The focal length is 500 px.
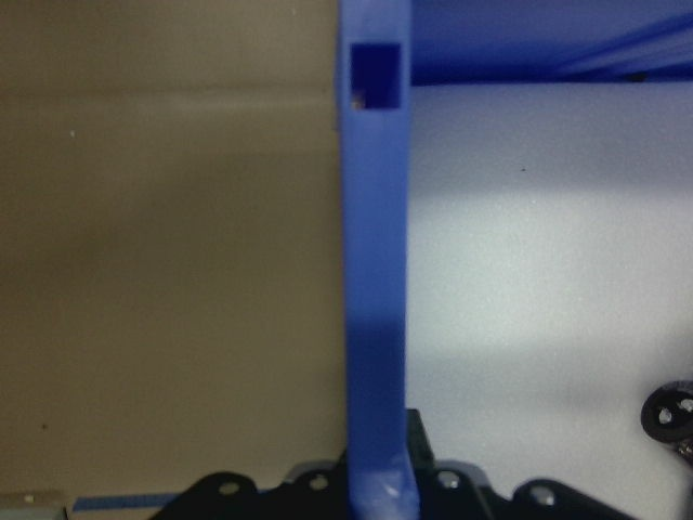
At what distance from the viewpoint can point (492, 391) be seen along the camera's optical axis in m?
0.246

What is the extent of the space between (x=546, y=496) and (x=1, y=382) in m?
0.250

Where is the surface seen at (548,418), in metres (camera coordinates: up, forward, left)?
(-0.080, 0.250, -0.099)

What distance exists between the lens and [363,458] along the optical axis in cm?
9.6

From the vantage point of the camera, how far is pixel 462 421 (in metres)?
0.248

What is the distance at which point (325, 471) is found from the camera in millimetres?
118

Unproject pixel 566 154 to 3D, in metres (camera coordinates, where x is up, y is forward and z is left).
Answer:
(0.047, 0.227, -0.098)

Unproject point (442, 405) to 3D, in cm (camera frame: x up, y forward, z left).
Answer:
(-7.2, 24.7, -4.5)

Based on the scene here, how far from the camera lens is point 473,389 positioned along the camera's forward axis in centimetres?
24.6

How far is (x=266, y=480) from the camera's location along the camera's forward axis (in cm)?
25.5

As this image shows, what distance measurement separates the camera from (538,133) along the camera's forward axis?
0.737 feet

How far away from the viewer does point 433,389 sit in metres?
0.245

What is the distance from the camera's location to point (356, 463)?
0.096m
